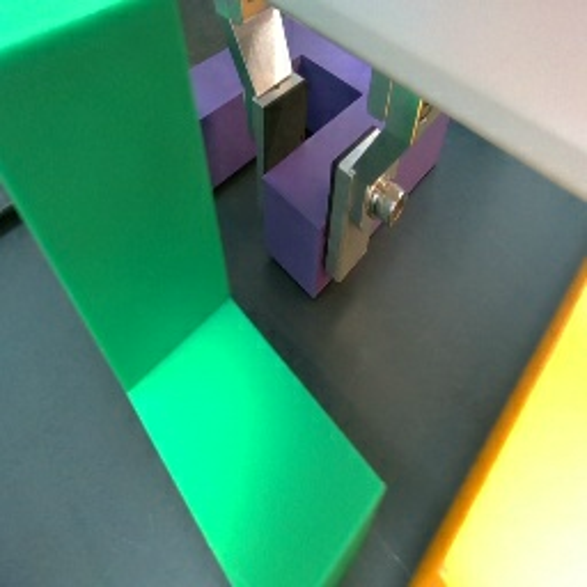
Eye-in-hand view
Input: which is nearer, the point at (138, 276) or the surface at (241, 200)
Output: point at (138, 276)
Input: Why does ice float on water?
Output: Ice floats because it is less dense than liquid water.
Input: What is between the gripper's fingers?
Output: Part of a purple block is between the gripper's metal fingers.
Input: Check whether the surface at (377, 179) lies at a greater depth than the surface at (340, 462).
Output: yes
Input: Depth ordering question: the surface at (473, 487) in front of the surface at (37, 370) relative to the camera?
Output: yes
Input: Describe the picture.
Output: A gripper's metal fingers straddle part of a purple block on a dark surface, with a green angled block on the left and a yellow-orange one on the right.
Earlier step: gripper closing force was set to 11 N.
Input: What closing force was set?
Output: 11 N
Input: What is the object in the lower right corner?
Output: A yellow-orange block
